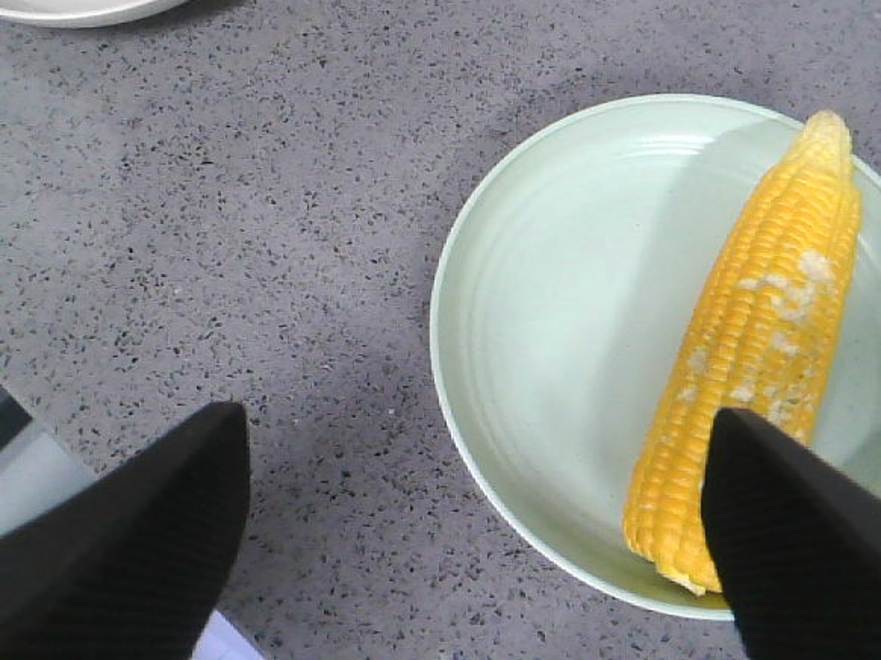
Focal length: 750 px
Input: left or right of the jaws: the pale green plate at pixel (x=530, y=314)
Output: Right.
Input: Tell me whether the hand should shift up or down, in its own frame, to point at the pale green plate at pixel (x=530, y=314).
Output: Down.
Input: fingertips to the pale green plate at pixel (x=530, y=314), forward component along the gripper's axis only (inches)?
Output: 6.5 in.
